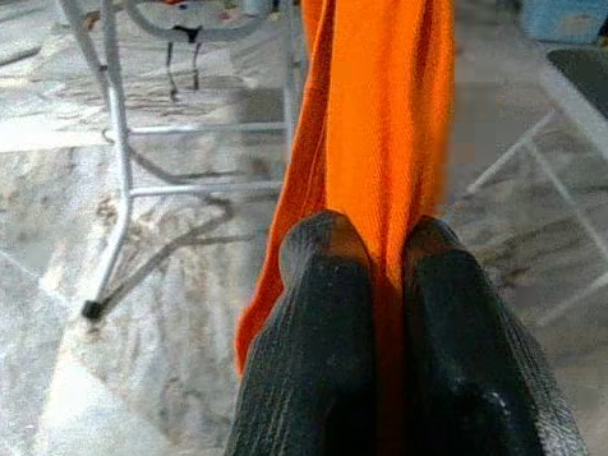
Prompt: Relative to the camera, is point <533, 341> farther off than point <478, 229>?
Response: no

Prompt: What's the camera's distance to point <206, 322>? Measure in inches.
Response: 38.0

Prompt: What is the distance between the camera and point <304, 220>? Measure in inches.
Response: 3.6

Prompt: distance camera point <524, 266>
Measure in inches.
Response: 42.0

